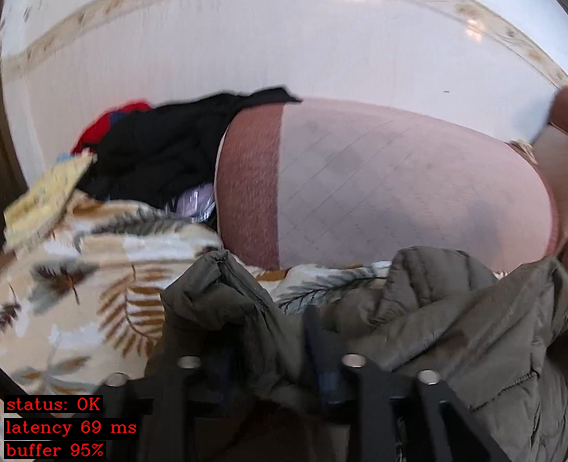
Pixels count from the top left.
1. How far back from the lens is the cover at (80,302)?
The depth is 256 mm.
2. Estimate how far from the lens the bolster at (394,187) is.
Somewhere near 331 mm.
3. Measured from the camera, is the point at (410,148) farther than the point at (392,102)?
No
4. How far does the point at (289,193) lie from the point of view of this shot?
343 mm.
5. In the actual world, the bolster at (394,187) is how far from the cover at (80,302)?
That's roughly 475 mm.
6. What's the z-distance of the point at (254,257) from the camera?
The depth is 386 mm.
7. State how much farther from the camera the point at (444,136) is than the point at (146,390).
Looks like 313 mm.
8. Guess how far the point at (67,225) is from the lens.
Roughly 356 mm from the viewpoint.
